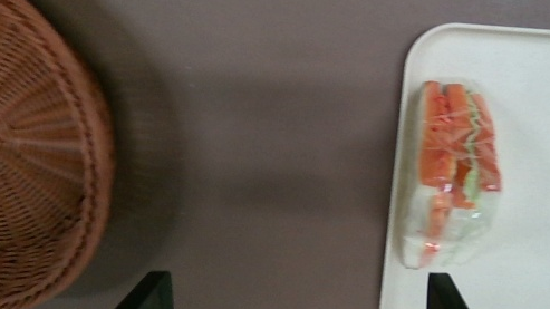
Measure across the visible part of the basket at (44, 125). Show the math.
Actual size ≈ 22.0 cm
Opposite edges: (44, 20), (44, 300)
Size in the image = 300 - 20 = 280 px
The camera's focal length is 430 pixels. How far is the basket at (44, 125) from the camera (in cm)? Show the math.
Distance from the camera = focal length · actual size / size in the image = 430 · 22.0 / 280 = 33.8 cm
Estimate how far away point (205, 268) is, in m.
0.389
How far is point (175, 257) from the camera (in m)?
0.390
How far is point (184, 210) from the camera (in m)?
0.378
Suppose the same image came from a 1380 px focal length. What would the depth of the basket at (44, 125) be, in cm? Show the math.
Distance from the camera = focal length · actual size / size in the image = 1380 · 22.0 / 280 = 108.4 cm
